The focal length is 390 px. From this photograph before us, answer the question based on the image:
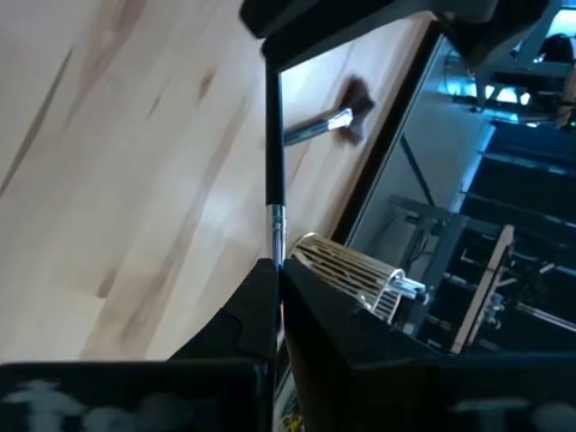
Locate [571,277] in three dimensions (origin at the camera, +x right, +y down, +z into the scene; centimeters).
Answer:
(289.5, 63.4, 427.8)

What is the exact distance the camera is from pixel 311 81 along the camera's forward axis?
0.344 meters

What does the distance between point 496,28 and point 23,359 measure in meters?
0.288

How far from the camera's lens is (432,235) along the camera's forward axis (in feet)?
10.416

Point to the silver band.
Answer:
[275,234]

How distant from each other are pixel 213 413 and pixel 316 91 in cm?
34.6

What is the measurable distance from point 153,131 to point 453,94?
3.686 meters

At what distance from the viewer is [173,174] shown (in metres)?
0.253

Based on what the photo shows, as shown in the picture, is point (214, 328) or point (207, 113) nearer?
point (214, 328)

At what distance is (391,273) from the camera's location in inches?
14.86

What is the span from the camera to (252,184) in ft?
1.067

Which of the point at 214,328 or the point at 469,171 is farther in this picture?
the point at 469,171

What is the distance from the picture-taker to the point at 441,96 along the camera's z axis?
3.227 meters

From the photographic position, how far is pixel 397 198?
3133 mm

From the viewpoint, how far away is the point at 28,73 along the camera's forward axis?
16.5cm

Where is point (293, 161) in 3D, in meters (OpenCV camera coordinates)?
(0.004, -0.051, 0.363)

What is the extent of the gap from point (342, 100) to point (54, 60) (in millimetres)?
280

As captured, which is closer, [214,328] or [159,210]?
[214,328]
